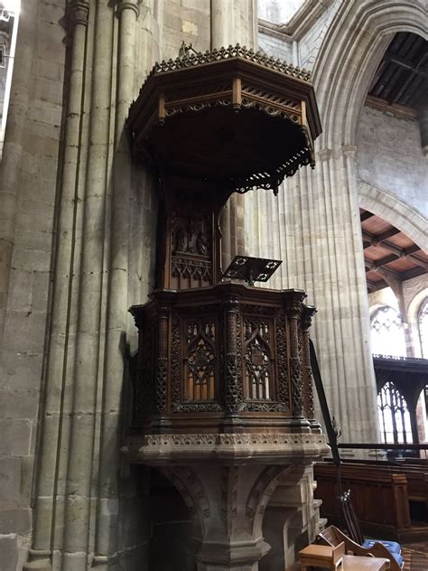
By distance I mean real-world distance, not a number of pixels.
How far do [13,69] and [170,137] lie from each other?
161 centimetres

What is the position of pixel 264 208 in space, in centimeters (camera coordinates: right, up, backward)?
(110, 169, -1212)

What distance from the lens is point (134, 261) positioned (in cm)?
466

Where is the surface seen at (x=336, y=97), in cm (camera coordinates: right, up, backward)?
(330, 508, -1491)

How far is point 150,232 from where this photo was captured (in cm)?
496

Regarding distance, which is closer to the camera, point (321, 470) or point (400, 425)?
point (321, 470)

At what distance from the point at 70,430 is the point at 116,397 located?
423mm

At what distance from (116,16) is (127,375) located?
11.2ft

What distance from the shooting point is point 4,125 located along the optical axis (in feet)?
16.1

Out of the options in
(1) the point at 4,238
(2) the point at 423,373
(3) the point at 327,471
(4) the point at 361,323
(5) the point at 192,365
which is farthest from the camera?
(2) the point at 423,373

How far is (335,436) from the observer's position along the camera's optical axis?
4.96 metres

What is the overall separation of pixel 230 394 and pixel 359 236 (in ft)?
36.5

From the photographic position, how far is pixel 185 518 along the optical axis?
14.7ft

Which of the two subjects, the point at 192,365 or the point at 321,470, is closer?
the point at 192,365

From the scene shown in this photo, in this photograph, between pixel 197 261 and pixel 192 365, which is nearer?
pixel 192 365

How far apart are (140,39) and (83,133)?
1.16 meters

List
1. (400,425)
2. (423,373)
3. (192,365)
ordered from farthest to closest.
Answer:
(400,425)
(423,373)
(192,365)

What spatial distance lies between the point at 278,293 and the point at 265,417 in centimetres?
87

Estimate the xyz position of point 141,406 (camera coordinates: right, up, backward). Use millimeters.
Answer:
(-525, -871, -3990)

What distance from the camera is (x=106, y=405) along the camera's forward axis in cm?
416

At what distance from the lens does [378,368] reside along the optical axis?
653 inches

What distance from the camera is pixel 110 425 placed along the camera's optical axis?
413cm

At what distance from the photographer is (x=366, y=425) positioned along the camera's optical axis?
12445 mm
